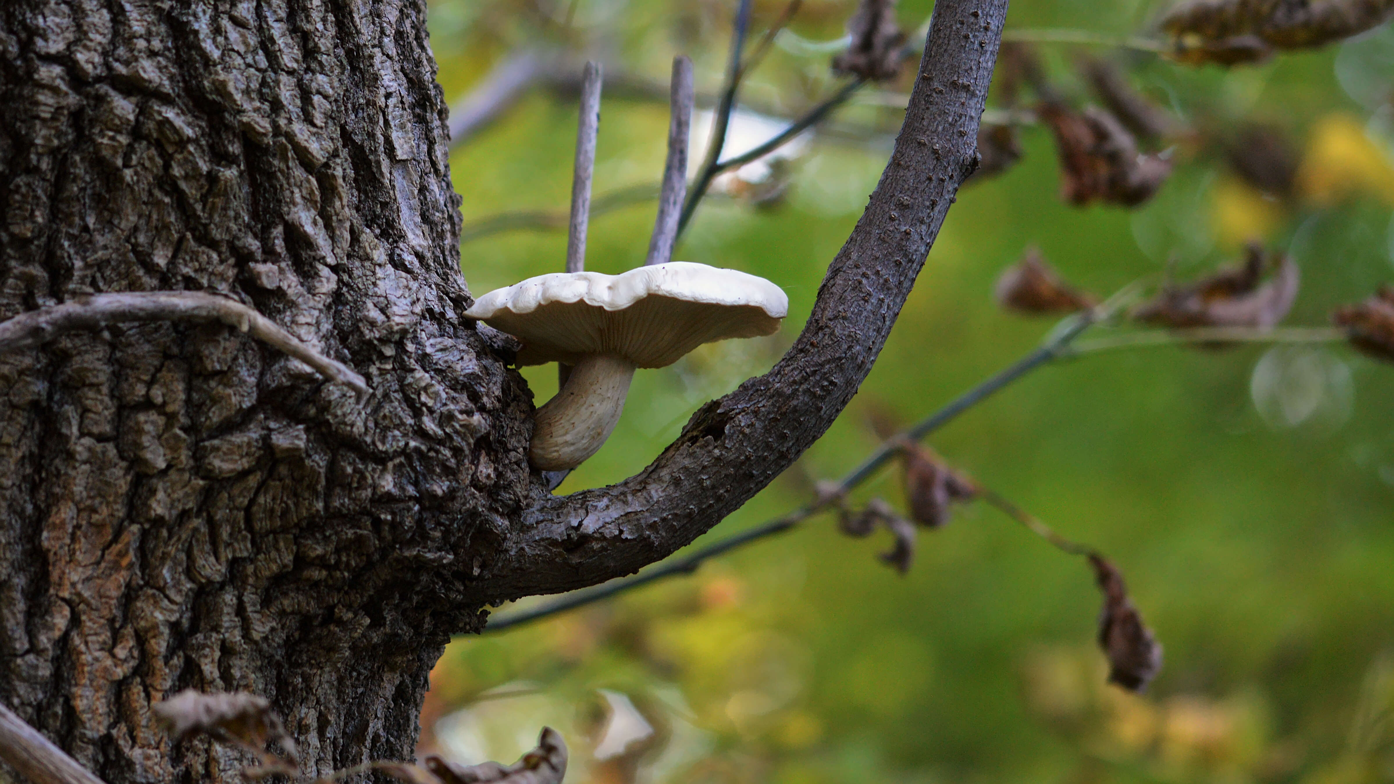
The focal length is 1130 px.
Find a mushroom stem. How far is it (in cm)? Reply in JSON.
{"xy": [580, 413], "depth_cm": 31.4}
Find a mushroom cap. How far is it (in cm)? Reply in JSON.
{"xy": [632, 311], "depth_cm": 29.9}
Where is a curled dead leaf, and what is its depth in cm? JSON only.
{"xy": [1228, 296], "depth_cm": 46.4}
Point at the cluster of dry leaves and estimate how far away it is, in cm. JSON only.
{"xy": [938, 509], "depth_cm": 43.3}
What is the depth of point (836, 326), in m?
0.292
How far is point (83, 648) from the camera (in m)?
0.263
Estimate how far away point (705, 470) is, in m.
0.292
